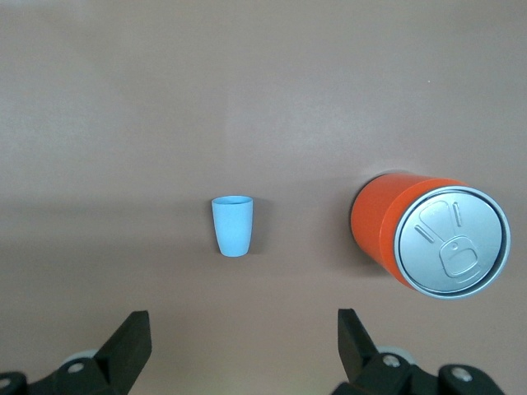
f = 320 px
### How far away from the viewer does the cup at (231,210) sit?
That's 58.3 cm.

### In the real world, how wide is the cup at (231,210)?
I'd estimate 7.0 cm.

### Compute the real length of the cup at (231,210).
I'd guess 12.0 cm.

